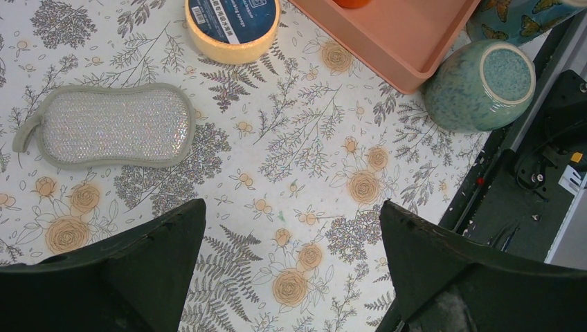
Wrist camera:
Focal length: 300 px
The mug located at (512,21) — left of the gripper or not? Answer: no
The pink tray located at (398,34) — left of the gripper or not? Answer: no
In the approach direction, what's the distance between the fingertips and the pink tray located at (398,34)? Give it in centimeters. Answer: 30.2 centimeters
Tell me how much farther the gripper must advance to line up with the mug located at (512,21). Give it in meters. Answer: 0.304 meters
